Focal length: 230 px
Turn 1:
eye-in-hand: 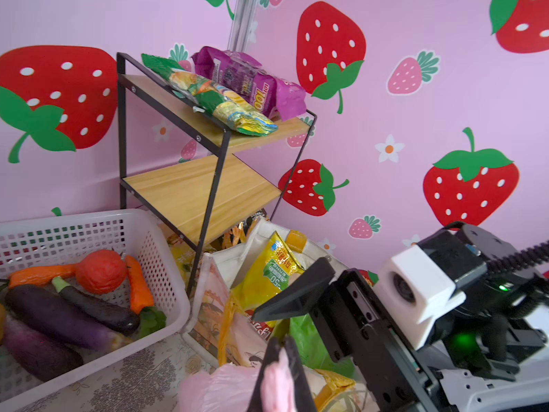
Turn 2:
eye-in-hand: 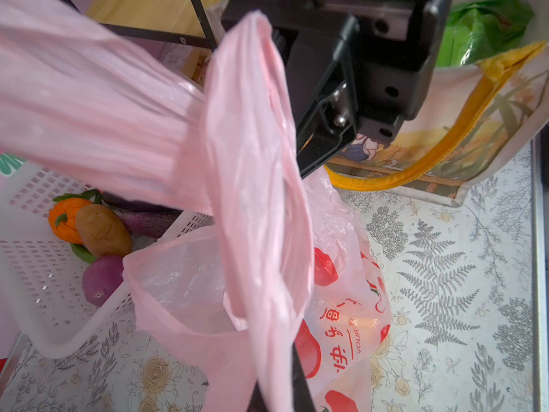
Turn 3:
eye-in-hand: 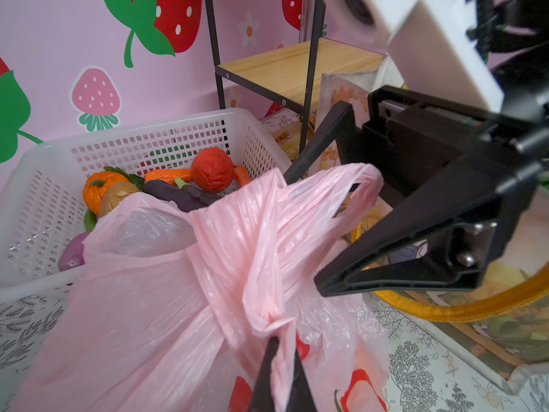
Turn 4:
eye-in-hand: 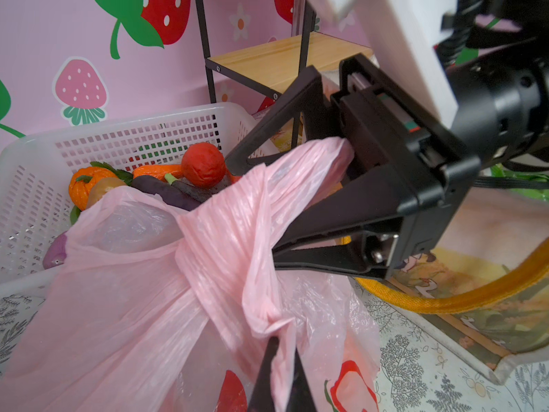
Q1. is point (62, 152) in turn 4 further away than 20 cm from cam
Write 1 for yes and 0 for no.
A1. 1

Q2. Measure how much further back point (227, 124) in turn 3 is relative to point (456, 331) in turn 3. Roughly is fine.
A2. 18 cm.

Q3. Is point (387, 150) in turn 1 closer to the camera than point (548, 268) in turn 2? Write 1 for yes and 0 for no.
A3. 0

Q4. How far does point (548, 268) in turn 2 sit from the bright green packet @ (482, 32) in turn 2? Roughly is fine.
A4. 29 cm.

